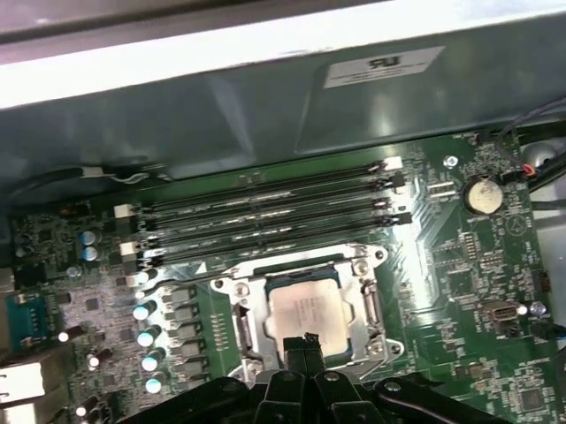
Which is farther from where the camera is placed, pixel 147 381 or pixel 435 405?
pixel 147 381

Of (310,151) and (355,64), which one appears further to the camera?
(310,151)

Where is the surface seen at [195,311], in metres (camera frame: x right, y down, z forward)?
(-0.049, 0.055, 0.201)

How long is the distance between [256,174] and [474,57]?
12.7 cm

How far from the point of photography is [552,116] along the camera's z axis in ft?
0.70

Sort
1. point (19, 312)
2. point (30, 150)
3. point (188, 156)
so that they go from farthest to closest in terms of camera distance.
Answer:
point (19, 312)
point (188, 156)
point (30, 150)

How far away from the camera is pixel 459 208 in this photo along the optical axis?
20.6cm

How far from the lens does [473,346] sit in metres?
0.20

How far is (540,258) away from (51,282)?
0.29m

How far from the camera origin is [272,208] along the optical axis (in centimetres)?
20.3

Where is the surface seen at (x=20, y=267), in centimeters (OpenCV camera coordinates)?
(-13.9, 2.8, 18.5)

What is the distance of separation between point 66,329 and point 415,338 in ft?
0.67

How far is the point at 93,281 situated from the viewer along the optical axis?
202mm

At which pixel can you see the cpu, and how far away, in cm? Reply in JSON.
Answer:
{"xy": [305, 308], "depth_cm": 19.6}

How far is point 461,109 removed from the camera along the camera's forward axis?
0.524 ft

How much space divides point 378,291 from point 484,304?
0.06 metres

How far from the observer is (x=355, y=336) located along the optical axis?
19.7 centimetres

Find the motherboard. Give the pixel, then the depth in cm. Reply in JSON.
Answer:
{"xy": [460, 291], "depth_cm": 20.5}

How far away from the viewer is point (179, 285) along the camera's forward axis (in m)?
0.20
